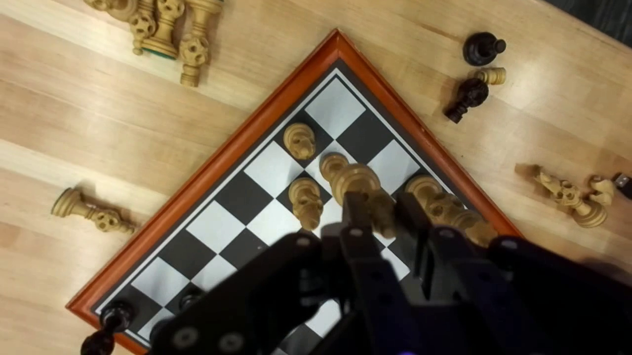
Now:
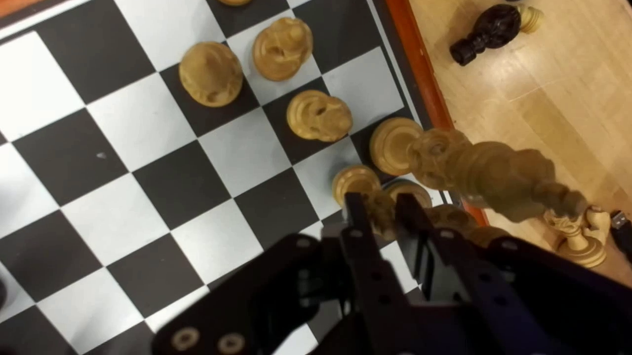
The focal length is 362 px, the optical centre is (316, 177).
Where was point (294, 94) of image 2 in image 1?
hidden
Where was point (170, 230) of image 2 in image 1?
hidden
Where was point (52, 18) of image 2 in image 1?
[220, 190]
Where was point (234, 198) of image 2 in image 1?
hidden
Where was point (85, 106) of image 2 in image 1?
[246, 226]
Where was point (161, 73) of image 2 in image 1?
[277, 197]
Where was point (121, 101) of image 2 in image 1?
[262, 217]
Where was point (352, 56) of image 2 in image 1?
[378, 150]
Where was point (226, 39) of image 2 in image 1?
[304, 168]
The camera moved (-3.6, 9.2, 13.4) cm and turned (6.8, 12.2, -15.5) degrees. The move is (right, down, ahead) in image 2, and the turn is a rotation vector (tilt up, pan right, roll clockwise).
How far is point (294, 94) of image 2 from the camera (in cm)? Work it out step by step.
Match in image 1: hidden, so can't triangulate
Depth by eye ≈ 20.7 cm
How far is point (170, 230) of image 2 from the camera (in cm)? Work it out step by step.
Match in image 1: hidden, so can't triangulate
Depth by eye ≈ 20.6 cm
